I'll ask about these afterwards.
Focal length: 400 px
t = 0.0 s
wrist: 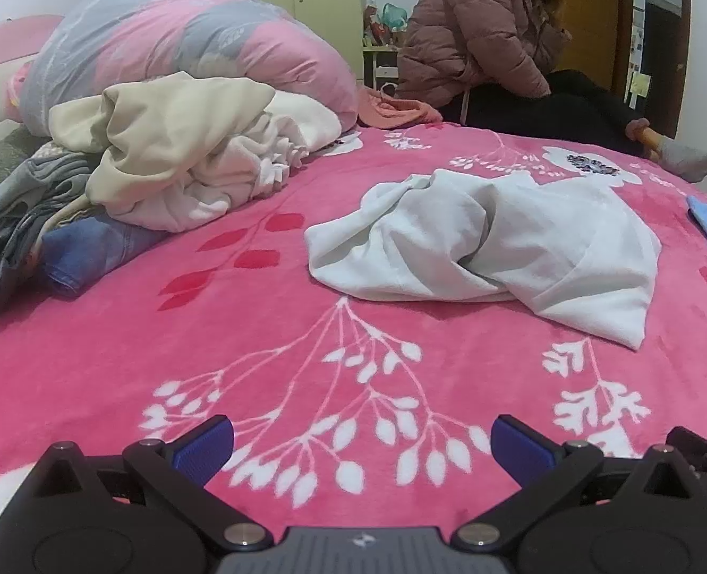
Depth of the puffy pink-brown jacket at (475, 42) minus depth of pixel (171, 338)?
~495 mm
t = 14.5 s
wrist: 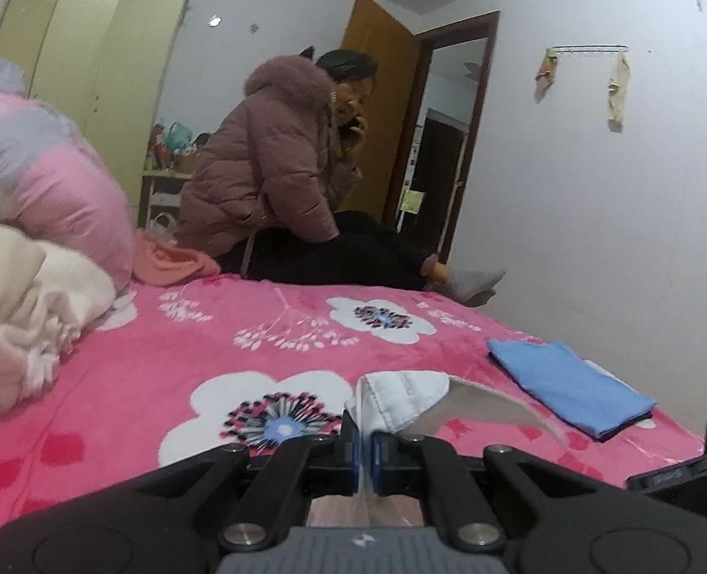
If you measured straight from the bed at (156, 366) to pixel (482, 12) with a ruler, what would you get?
~2578 mm
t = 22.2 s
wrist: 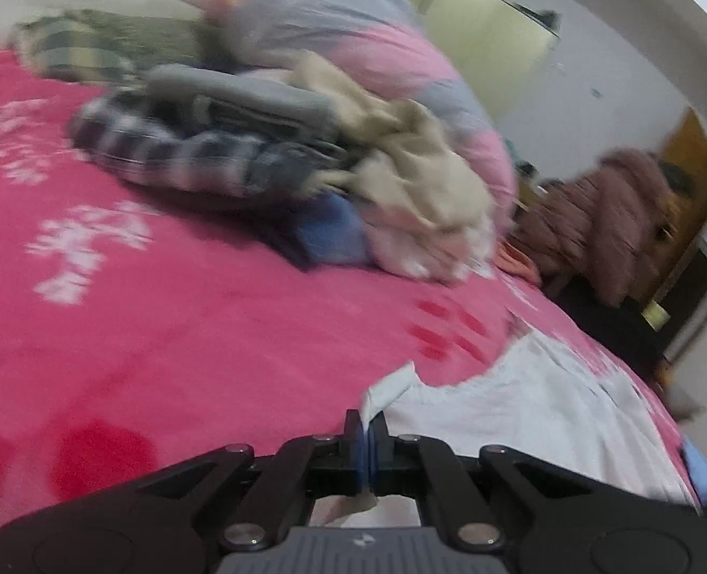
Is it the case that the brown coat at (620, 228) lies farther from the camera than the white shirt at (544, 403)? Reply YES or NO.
YES
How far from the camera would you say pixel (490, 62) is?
~1887 mm
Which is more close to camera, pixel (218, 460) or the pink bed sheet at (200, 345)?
pixel (218, 460)
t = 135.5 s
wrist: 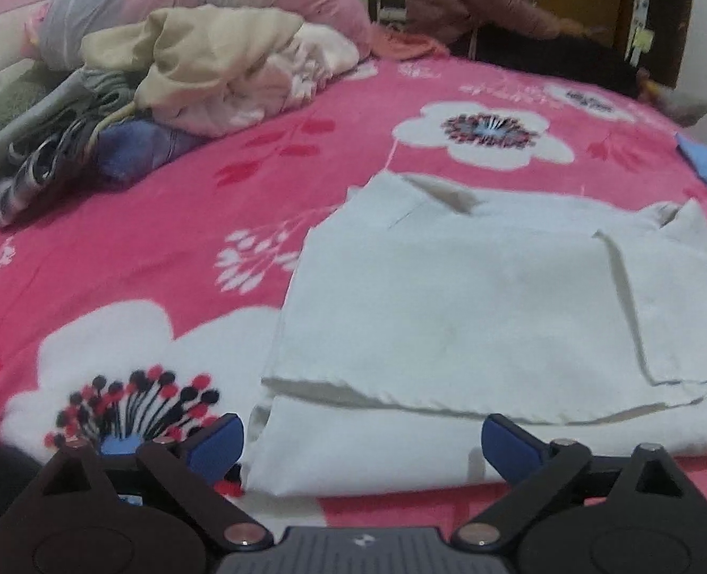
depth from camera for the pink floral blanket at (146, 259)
~287 mm
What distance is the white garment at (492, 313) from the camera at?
~215 mm
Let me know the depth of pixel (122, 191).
~397 mm
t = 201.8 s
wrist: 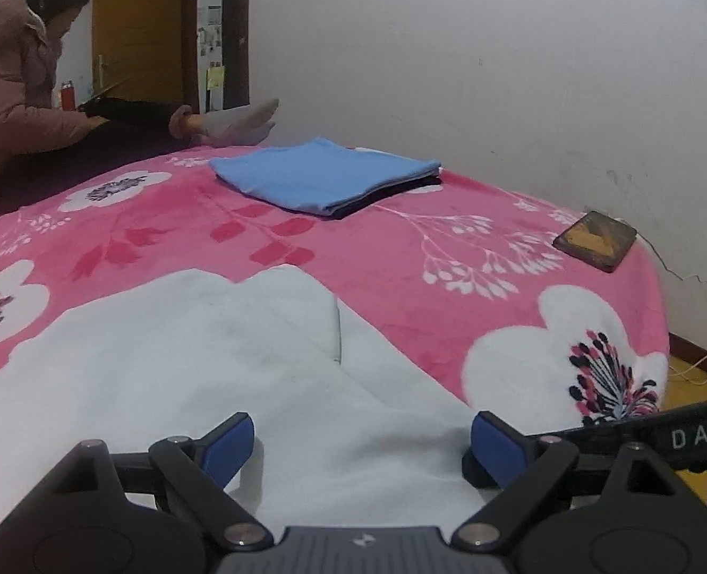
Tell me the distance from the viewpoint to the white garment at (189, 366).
~184 mm
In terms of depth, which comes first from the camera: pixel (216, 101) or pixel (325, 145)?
pixel (325, 145)
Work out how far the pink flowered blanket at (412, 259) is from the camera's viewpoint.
~350 mm
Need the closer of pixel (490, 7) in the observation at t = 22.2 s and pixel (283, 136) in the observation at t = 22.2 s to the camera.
pixel (283, 136) in the observation at t = 22.2 s
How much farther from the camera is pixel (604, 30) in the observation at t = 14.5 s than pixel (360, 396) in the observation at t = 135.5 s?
1088 mm
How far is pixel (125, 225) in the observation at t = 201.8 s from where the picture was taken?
~461 mm
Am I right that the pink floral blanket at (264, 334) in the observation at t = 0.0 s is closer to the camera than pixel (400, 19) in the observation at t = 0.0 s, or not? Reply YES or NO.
YES
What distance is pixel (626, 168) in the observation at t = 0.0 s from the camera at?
~711 mm
